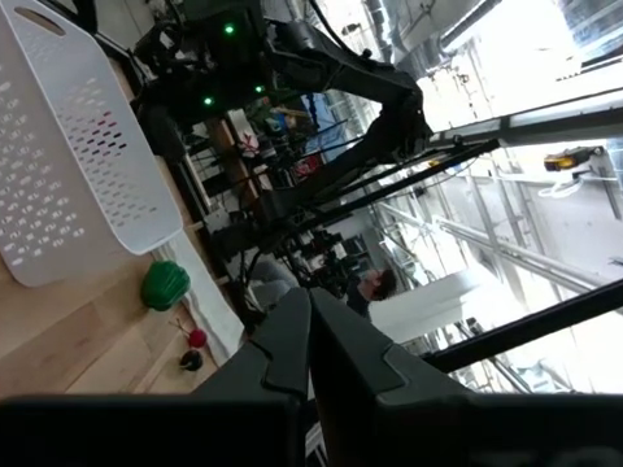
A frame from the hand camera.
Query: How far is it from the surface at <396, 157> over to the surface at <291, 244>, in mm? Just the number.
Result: 249
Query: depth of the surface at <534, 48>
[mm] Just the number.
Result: 3007
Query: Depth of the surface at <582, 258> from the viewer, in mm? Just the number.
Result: 3645
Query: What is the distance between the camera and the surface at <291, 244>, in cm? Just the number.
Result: 76.2
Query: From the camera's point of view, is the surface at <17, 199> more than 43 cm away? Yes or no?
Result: no
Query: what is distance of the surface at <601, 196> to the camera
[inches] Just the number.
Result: 128.8
